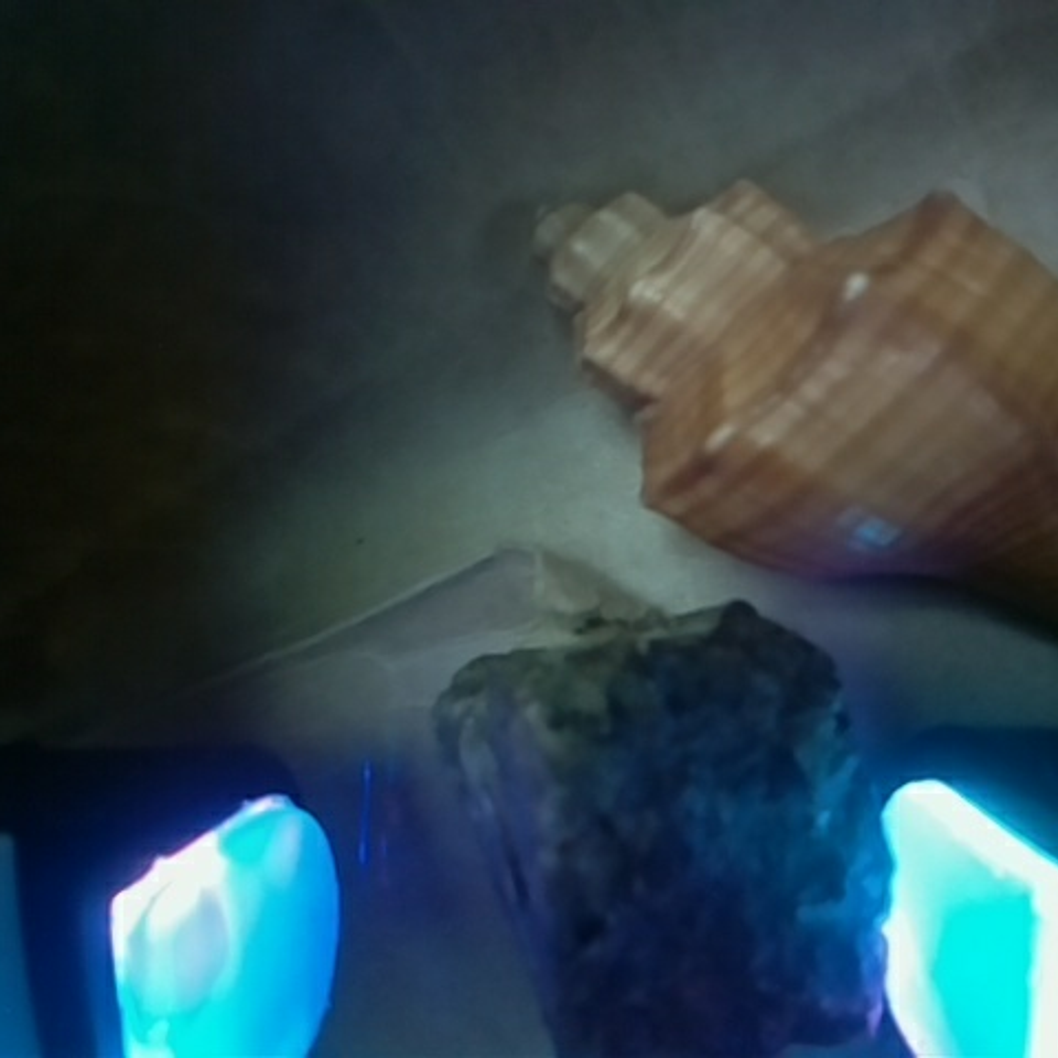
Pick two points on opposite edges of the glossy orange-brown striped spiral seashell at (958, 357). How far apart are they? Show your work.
Physical span ≈ 2.6 cm
Edge pixels: (884, 575), (1002, 231)
Span in the image = √((1002 − 884)² + (575 − 231)²) = 364 px
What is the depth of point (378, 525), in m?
0.078
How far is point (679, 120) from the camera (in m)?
0.067
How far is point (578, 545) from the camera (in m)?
0.073
